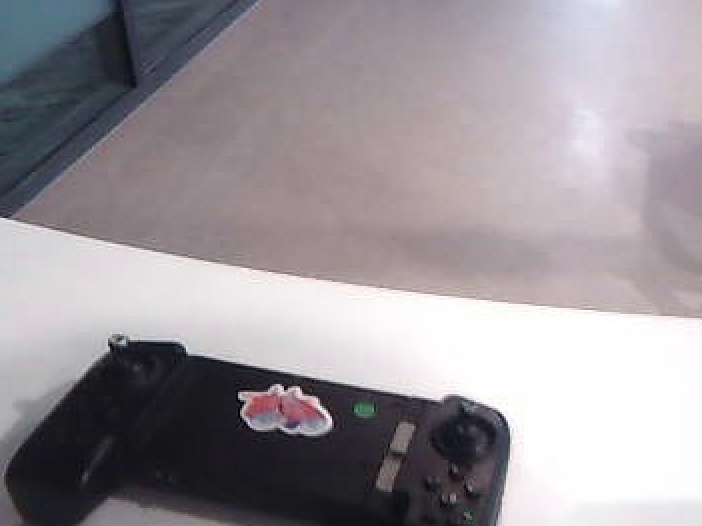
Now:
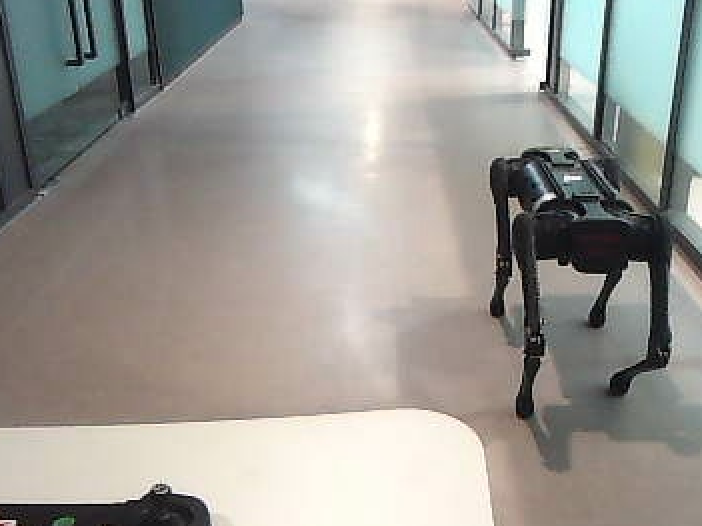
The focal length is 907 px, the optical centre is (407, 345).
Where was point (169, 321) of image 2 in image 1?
[413, 117]
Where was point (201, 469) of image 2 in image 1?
[487, 354]
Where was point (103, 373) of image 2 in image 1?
[346, 165]
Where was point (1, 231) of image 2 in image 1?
[259, 0]
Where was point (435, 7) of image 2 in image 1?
out of view
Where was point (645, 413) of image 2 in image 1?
out of view
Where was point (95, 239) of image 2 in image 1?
[348, 18]
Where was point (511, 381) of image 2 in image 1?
out of view
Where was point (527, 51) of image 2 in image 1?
out of view
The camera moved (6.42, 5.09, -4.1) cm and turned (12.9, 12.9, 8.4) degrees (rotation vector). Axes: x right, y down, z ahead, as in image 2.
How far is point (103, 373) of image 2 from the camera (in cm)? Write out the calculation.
In image 1: (346, 165)
Lens distortion: small
Corrected for the turn = (346, 165) rotated by (-12.9, -12.9, -8.4) degrees = (125, 395)
Parallax in x = 125 - 103 = 22 px
Pixels from centre = 125 - 407 = -282 px
Depth = (focal length × move right - pixels from centre × move ahead) / parallax = (907 × 6.42 - (-282) × (-4.1)) / 22 = (5822.94 - 1156.2) / 22 = 4666.74 / 22 = 212.1 cm
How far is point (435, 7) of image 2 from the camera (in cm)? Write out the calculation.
In image 1: out of view, so can't triangulate
Estimated depth ≈ 694.5 cm
